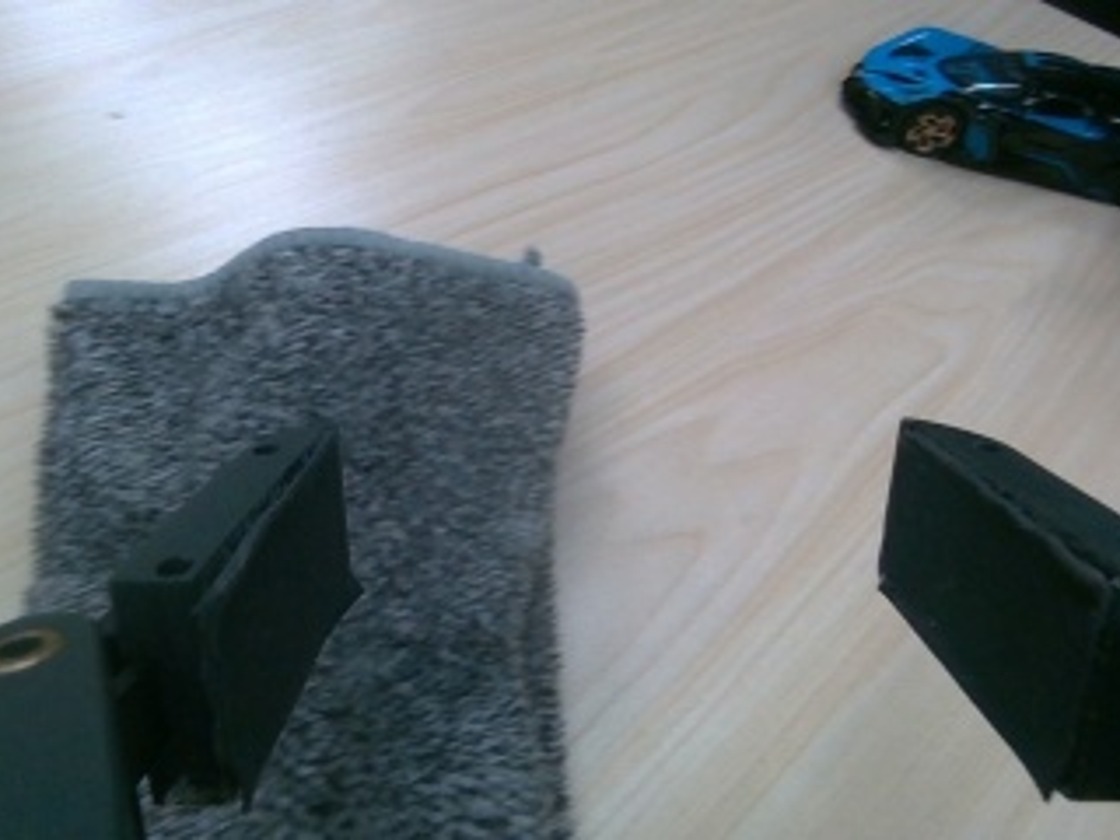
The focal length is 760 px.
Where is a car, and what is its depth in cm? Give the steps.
Position in the image: (1023, 113)
Edges: (1033, 181), (1064, 59)
Size in pixels = √((1064 - 1033)² + (181 - 59)²) = 126 px
Actual size ≈ 4.9 cm
Depth = focal length × actual size / size in pixels = 760 × 4.9 / 126 = 29.6 cm
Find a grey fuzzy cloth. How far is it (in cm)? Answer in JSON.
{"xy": [376, 330], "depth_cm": 15.7}
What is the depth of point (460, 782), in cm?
13.4
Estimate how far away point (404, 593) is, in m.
0.148
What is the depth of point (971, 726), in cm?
16.5
